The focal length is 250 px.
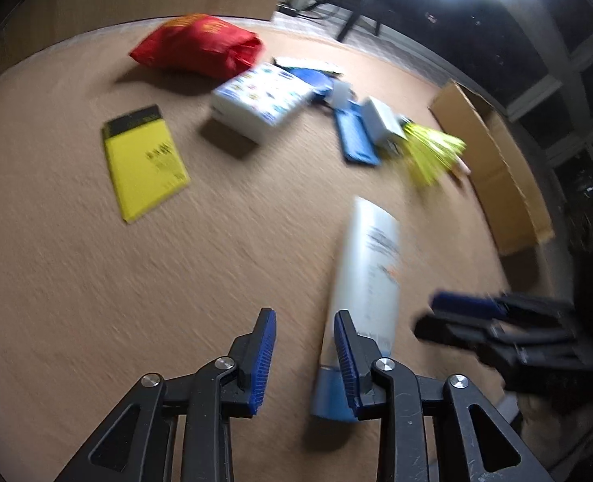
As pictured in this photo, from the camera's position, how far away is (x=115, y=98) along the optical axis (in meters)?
0.142

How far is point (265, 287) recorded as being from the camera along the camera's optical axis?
133mm

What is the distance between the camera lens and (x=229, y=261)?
132mm

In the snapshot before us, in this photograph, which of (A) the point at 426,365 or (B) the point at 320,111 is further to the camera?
(B) the point at 320,111

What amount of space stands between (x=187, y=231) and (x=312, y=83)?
0.175 meters

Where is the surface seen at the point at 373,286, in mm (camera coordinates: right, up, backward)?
(42, -25, -132)

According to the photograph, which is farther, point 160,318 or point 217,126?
point 217,126

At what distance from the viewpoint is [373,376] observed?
69 millimetres

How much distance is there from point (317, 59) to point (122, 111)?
8.41 inches

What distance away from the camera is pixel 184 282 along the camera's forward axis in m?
0.121

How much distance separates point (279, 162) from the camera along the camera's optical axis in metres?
0.163

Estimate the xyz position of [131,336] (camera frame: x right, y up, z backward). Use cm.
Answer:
(-8.5, -4.8, -10.2)

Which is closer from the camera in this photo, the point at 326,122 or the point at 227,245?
the point at 227,245

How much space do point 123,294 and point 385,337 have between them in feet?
0.471

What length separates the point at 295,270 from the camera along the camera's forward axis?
14.2 centimetres

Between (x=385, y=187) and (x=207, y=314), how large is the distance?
0.159m

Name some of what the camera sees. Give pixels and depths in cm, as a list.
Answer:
- white sunscreen bottle [369,265]: 13.5 cm

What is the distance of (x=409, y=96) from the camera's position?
0.277m
